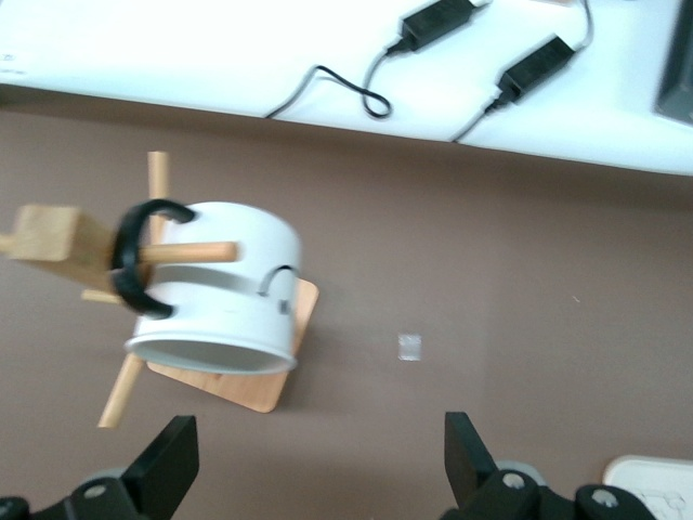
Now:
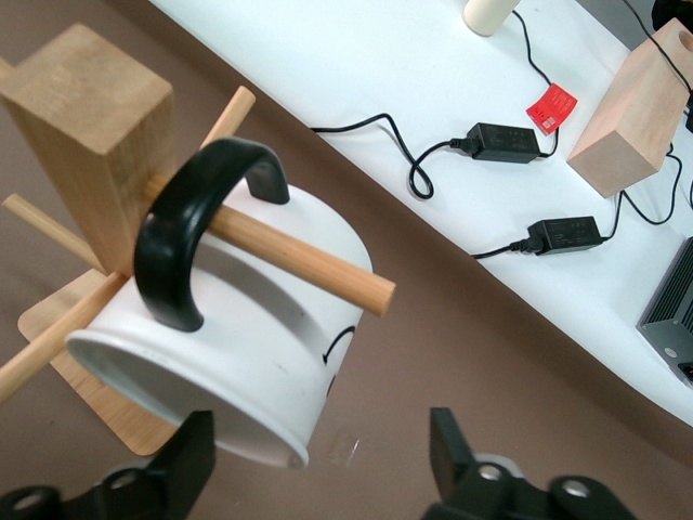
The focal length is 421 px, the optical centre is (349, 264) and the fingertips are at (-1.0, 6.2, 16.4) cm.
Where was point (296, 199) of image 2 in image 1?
[204, 211]
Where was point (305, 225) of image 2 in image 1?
[213, 225]
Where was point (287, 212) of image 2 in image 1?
[201, 222]
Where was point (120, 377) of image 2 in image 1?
[170, 358]
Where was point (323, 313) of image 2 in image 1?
[248, 269]
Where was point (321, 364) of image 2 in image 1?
[259, 298]
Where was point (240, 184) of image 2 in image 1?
[168, 222]
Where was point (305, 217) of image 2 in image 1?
[212, 219]
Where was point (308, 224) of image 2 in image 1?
[214, 224]
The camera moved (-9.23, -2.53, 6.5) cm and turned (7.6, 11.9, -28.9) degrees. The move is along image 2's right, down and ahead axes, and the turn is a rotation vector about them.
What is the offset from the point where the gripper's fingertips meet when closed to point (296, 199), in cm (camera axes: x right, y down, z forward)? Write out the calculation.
Match in image 1: (204, 211)
Lens distortion: small
Without the rotation = (204, 211) rotated by (-7.6, -11.9, 28.9) degrees = (140, 172)
Disparity in x = 140 − 296 = -156 px
Pixels from centre = 140 − 349 = -209 px
Depth = (focal length × move right − pixels from centre × move ahead) ÷ disparity = (421 × (-9.23) − (-209) × 6.5) ÷ (-156) = (-3885.83 − (-1358.5)) ÷ (-156) = -2527.33 ÷ (-156) = 16.2 cm
Right of the camera = (x − centre x) × depth ÷ focal length = (296 − 349) × 16.2 ÷ 421 = -2.0 cm
Down from the camera = (y − centre y) × depth ÷ focal length = (199 − 264) × 16.2 ÷ 421 = -2.5 cm
From the fingertips = (right, down, depth) − fingertips = (-2.0, -2.5, 16.2) − (-1.0, 6.2, 16.4) = (-1.0, -8.7, -0.2) cm
Would closing now pinch that exact spot? no
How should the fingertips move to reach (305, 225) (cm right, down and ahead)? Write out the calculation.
Match in image 1: (213, 225)
Lens distortion: small
Without the rotation = (213, 225) rotated by (-7.6, -11.9, 28.9) degrees = (140, 190)
Disparity in x = 140 − 305 = -165 px
Pixels from centre = 140 − 349 = -209 px
Depth = (focal length × move right − pixels from centre × move ahead) ÷ disparity = (421 × (-9.23) − (-209) × 6.5) ÷ (-165) = (-3885.83 − (-1358.5)) ÷ (-165) = -2527.33 ÷ (-165) = 15.3 cm
Right of the camera = (x − centre x) × depth ÷ focal length = (305 − 349) × 15.3 ÷ 421 = -1.6 cm
Down from the camera = (y − centre y) × depth ÷ focal length = (225 − 264) × 15.3 ÷ 421 = -1.4 cm
From the fingertips = (right, down, depth) − fingertips = (-1.6, -1.4, 15.3) − (-1.0, 6.2, 16.4) = (-0.6, -7.6, -1.1) cm
Would closing now pinch that exact spot? no
